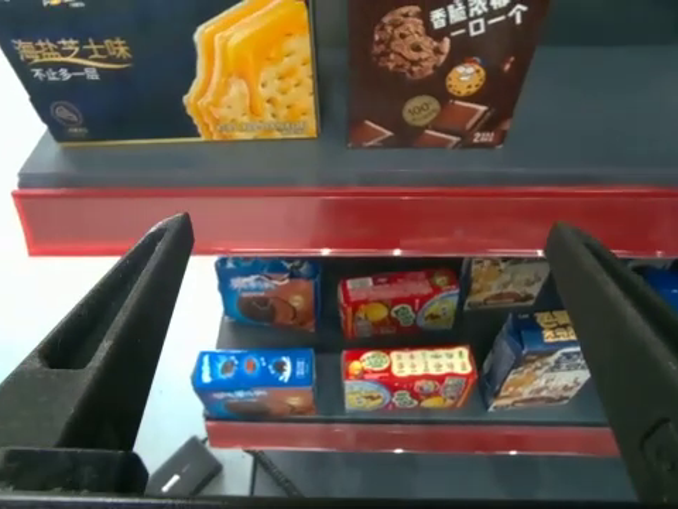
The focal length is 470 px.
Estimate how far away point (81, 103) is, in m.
0.248
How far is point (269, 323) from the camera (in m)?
0.639
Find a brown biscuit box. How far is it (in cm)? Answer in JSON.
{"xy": [437, 71], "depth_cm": 21.8}
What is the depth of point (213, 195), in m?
0.243
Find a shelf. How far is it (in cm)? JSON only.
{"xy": [447, 219], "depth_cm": 24.3}
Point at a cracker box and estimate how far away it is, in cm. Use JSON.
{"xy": [185, 71], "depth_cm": 23.3}
